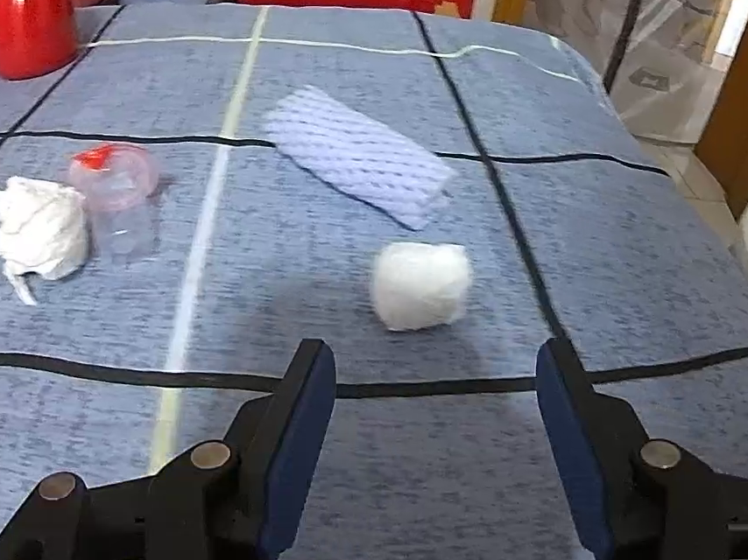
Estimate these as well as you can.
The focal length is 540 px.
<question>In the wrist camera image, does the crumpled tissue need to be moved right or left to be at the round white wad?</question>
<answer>right</answer>
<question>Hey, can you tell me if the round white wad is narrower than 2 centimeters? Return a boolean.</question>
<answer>false</answer>
